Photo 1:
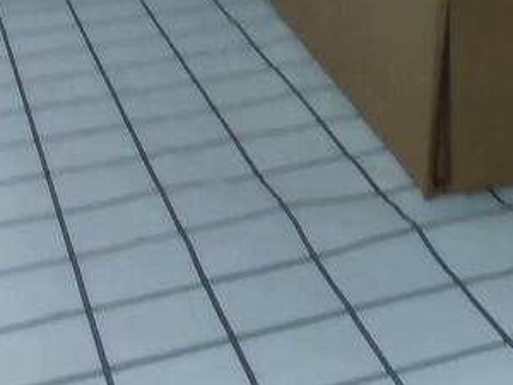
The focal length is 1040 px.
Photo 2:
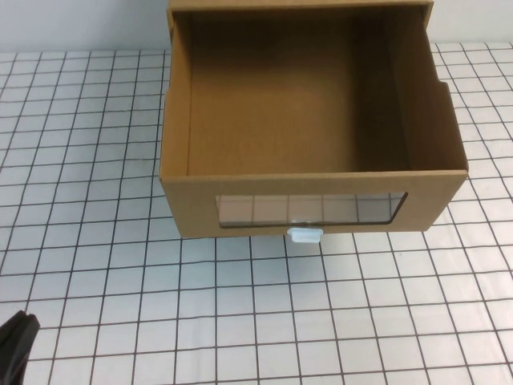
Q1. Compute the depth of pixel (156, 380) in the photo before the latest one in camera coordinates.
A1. 380 mm

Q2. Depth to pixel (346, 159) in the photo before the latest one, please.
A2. 513 mm

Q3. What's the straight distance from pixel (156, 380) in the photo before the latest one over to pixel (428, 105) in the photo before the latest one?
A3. 170 mm

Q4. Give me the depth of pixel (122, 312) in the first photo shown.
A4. 417 mm

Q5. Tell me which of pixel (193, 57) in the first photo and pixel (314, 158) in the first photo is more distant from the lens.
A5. pixel (193, 57) in the first photo

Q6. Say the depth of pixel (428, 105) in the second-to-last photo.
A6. 452 mm

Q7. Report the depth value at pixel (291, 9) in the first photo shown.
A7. 651 mm

